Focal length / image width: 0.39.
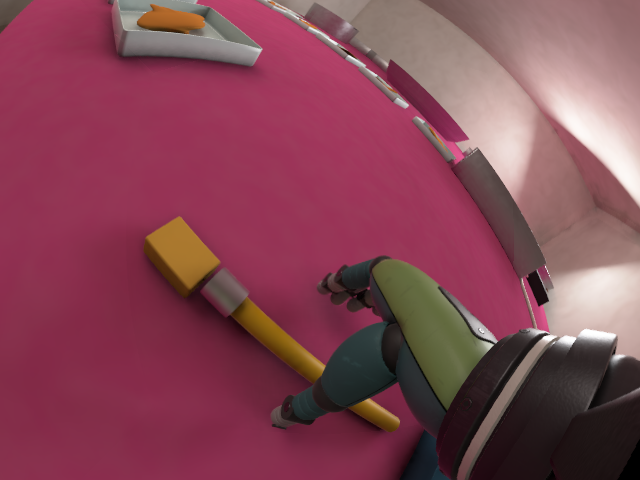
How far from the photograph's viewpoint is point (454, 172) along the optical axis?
4.228 ft

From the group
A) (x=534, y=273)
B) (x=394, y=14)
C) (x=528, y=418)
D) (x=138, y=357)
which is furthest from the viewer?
(x=394, y=14)

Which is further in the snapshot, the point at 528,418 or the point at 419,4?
the point at 419,4

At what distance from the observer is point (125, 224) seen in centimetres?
15.3

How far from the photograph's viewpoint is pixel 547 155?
9.731ft

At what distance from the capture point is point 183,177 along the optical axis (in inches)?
8.24

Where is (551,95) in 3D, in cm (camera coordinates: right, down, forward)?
(336.1, -209.8, 199.0)

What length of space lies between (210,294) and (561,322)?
3481 millimetres

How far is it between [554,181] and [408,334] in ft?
17.535

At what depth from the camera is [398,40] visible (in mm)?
3813

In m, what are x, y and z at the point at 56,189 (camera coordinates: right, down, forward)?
(-0.220, -0.042, 0.118)

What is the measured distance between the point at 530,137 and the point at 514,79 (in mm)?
1136

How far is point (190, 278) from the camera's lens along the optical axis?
0.151 metres

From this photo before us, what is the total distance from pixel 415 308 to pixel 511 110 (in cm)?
520.8

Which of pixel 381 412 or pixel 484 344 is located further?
pixel 381 412

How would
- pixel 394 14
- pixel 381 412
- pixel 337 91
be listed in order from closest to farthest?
pixel 381 412 < pixel 337 91 < pixel 394 14

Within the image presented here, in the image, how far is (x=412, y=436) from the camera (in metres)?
0.201

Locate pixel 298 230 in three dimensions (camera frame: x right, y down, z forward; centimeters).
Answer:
(-2.3, -1.0, 26.7)

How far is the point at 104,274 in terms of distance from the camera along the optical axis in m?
0.127

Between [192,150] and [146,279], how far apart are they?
0.153 m

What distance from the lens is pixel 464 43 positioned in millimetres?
3102

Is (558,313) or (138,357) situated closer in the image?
(138,357)

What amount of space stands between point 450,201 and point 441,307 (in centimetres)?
85.3
